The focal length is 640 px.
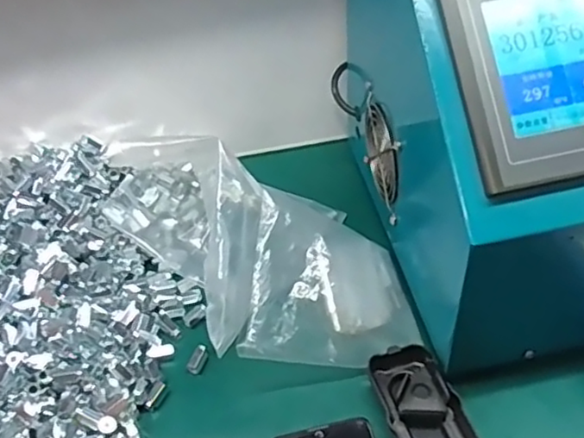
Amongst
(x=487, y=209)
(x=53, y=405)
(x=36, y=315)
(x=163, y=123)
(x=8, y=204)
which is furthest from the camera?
(x=163, y=123)

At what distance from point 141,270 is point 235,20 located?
24.5cm

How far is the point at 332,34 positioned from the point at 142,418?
0.392 metres

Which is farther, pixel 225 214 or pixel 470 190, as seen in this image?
pixel 225 214

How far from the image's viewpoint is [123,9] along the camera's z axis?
1.836 ft

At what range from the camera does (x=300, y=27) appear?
2.016ft

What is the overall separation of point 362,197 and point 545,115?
0.909 feet

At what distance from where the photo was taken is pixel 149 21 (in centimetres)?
57.3

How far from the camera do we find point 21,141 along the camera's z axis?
63.5 centimetres

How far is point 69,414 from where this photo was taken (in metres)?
0.470

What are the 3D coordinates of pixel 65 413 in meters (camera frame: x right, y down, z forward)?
(-0.168, 0.145, 0.470)

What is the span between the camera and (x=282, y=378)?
0.507 meters

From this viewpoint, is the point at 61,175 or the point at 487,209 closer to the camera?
the point at 487,209

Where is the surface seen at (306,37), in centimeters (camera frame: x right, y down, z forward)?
(1.4, -17.6, 62.2)

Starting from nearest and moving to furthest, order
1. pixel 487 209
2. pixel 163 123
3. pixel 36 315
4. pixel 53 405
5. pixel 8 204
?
pixel 487 209 → pixel 53 405 → pixel 36 315 → pixel 8 204 → pixel 163 123

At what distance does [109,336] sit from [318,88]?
1.066ft

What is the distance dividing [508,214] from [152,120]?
38.2 centimetres

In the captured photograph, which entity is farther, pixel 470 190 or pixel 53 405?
pixel 53 405

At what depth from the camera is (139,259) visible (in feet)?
1.914

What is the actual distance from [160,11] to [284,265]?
25.7 centimetres

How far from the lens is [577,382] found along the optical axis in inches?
18.88

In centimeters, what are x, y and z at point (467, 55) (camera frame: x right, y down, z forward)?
(10.7, -10.0, 39.3)

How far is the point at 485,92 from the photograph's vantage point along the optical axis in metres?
0.388
